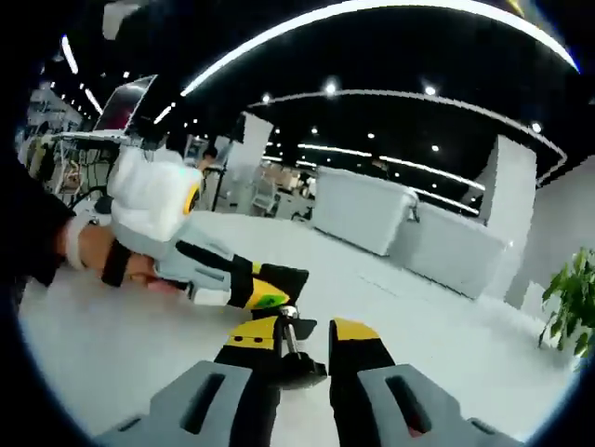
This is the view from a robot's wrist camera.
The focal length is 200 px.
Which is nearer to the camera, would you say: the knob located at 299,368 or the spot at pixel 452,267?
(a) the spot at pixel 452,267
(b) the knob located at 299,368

(b)

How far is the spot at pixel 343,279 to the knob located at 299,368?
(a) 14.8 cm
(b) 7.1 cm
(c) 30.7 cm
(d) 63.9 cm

(c)

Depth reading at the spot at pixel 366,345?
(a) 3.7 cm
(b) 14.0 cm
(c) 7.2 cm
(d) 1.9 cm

(c)

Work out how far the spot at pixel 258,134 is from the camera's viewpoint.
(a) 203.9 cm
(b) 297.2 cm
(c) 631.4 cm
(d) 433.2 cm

(d)

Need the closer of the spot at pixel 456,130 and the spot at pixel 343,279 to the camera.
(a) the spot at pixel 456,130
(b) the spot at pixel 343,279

(b)

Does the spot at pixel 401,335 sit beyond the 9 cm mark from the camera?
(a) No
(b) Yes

(b)

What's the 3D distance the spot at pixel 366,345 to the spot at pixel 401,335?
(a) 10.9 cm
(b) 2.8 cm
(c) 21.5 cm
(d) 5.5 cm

(c)

